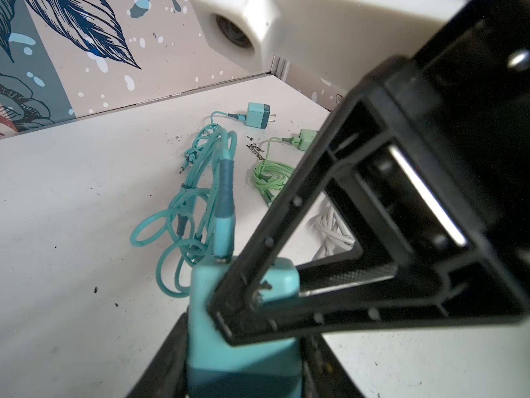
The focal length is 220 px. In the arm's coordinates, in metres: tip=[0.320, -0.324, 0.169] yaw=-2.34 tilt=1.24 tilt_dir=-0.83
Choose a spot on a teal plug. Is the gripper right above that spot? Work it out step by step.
Teal plug: pixel (242, 360)
Spot straight below the gripper: (242, 320)
Offset right in the picture ~ -0.002 m
Offset up in the picture ~ -0.015 m
Picture right, in the arm's axes = (cos(yaw), sin(yaw)) = (cos(-2.34), sin(-2.34)) = (-0.696, -0.718)
Picture up, in the arm's axes = (-sin(yaw), cos(yaw)) = (0.718, -0.696)
Move = offset right * picture right + offset up * picture up = -0.002 * (-0.696, -0.718) + (-0.015) * (0.718, -0.696) = (-0.009, 0.012) m
Goal = tip + move = (0.320, -0.324) + (-0.009, 0.012) = (0.311, -0.312) m
Length of the move = sqrt((-0.009)**2 + 0.012**2) = 0.015 m
Lined up (within 0.02 m)? 0.015 < 0.02, so yes
